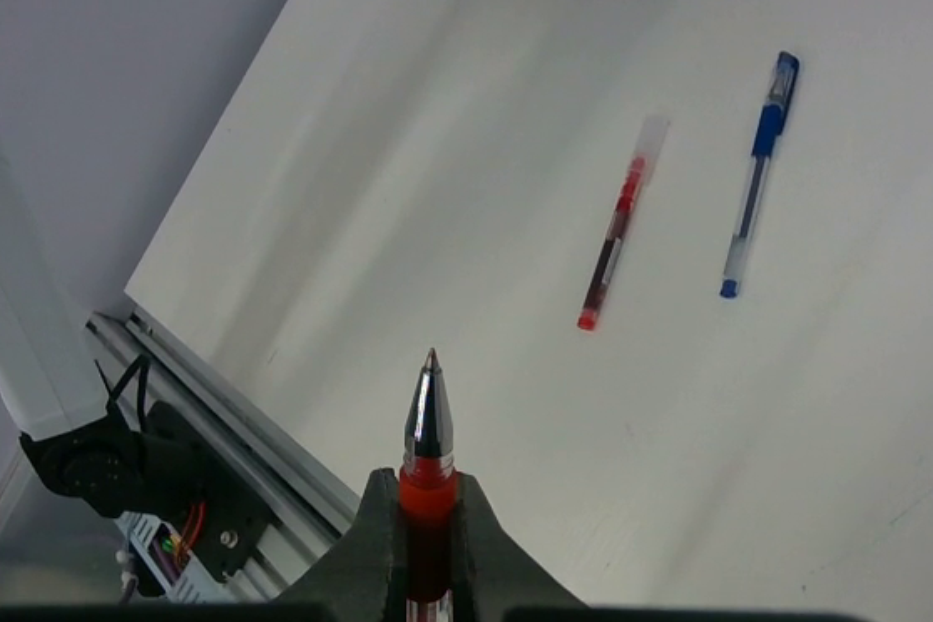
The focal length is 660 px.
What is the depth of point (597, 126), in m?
0.43
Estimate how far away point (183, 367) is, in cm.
62.8
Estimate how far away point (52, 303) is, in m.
0.38
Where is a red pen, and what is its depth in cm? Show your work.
Pixel: (654, 129)
Edge pixels: (586, 331), (658, 116)
Apparent size = sqrt((658 - 586)^2 + (331 - 116)^2) = 227 px
Real size ≈ 14.6 cm
Depth = focal length * real size / apparent size = 660 * 14.6 / 227 = 42.4 cm
